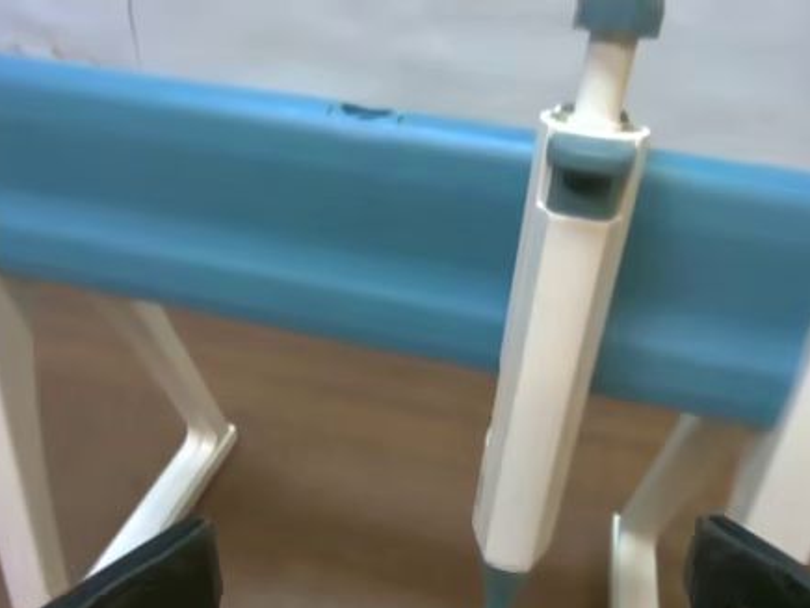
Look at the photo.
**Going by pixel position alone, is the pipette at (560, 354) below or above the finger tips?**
In the 2D image, the pipette at (560, 354) is above the finger tips.

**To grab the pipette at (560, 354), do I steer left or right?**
Confirmed: right.

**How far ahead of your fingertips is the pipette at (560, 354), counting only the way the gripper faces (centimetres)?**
6.3 centimetres.

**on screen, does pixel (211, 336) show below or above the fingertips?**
Pixel (211, 336) appears above the fingertips in the shot.

